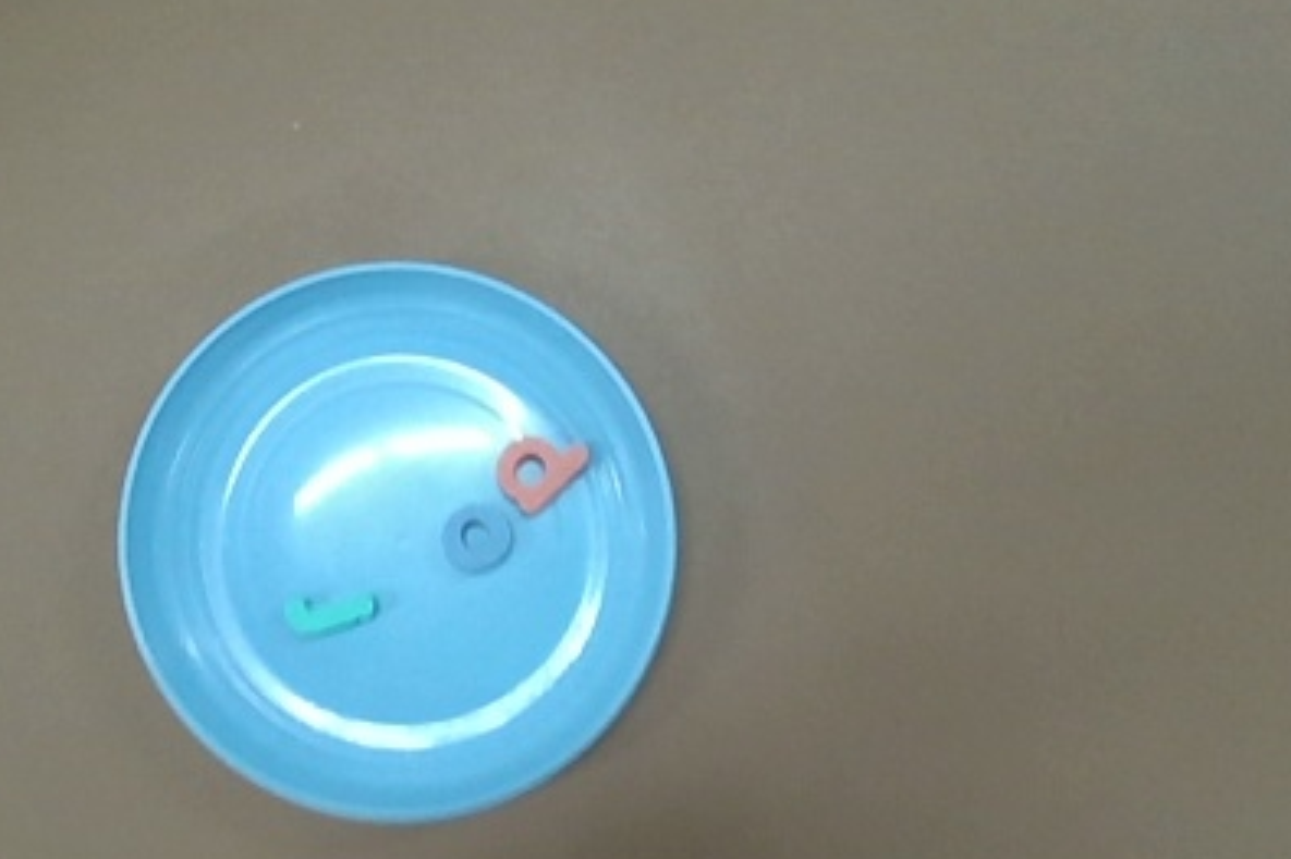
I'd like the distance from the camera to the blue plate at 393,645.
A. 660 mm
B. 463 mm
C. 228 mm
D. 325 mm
B. 463 mm

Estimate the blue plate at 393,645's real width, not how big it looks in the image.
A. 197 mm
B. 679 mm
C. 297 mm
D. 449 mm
A. 197 mm

